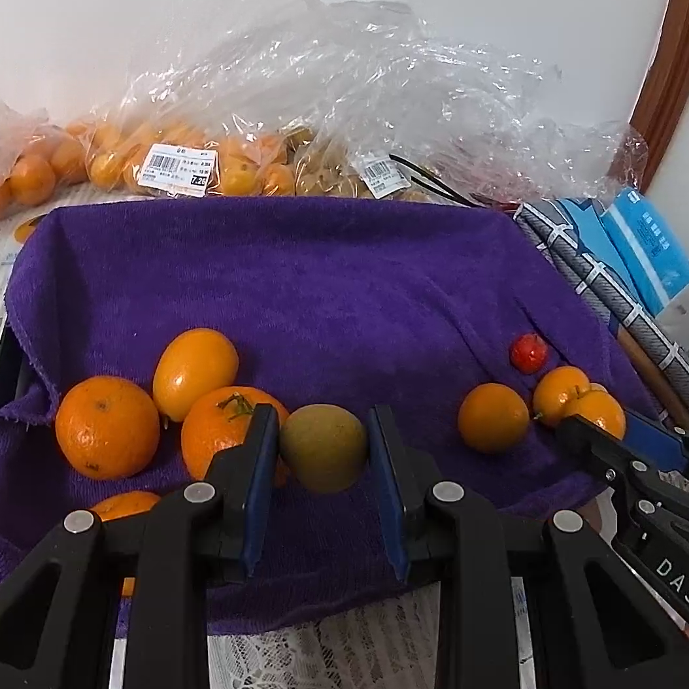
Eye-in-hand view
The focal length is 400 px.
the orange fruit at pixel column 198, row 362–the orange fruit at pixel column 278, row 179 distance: 18.5 cm
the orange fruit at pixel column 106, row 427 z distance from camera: 12.3 cm
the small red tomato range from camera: 21.0 cm
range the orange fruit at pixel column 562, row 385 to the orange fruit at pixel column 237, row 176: 24.8 cm
